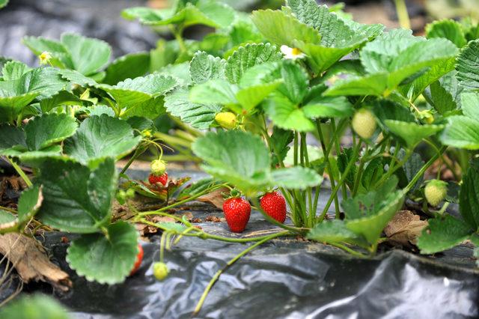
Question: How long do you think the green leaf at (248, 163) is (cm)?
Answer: Around 11.3 cm.

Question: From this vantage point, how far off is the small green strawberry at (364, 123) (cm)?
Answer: Around 78.3 cm.

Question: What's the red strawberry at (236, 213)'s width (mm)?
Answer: Around 27 mm.

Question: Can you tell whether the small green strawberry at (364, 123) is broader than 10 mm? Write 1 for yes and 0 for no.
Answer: 1

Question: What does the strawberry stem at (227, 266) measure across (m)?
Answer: Around 0.003 m.

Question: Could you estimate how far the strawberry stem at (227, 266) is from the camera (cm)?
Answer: Around 81.4 cm.

